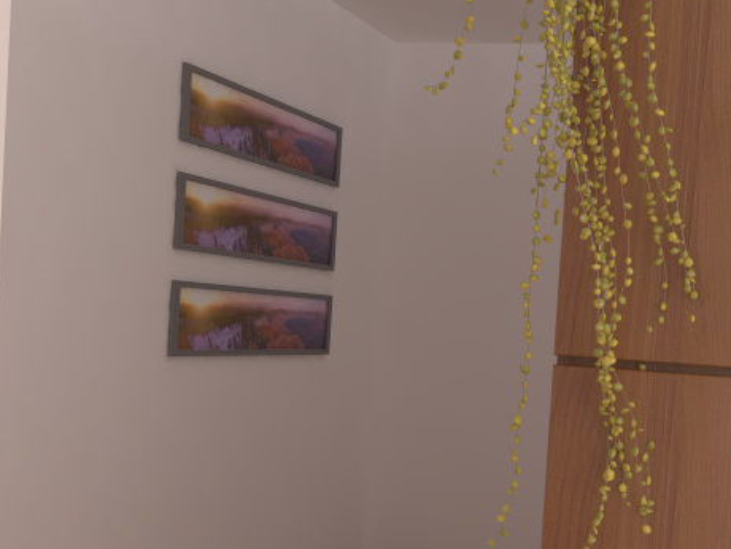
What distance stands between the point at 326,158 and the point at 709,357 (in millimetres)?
4470

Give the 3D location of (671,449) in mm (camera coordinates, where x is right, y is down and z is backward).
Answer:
(325, 185, -1470)

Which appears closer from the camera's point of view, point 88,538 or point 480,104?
point 88,538

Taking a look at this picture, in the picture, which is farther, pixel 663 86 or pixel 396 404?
pixel 396 404

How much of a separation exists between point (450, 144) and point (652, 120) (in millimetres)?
5033

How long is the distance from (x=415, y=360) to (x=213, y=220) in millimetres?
1858

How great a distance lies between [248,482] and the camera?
529 cm

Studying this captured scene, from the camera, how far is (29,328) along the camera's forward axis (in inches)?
154

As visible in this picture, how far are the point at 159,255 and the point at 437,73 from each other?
236 centimetres

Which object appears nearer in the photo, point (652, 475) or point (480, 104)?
point (652, 475)

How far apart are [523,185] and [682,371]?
4.93 meters

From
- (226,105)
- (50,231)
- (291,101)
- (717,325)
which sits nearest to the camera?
(717,325)

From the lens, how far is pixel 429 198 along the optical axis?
653 centimetres

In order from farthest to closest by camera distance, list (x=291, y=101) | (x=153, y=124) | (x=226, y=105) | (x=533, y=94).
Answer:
(x=533, y=94) > (x=291, y=101) > (x=226, y=105) > (x=153, y=124)

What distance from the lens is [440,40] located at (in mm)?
6496

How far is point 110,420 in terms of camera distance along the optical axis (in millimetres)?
4327

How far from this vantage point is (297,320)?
5655 mm

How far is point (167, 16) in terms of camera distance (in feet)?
15.0

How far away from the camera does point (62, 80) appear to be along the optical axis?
13.2ft

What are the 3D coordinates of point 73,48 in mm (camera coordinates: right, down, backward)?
(-806, -622, -4074)

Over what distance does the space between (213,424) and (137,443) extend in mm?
541

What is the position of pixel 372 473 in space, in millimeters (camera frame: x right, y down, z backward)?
(32, 928, -6560)

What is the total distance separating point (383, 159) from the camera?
6.54 meters
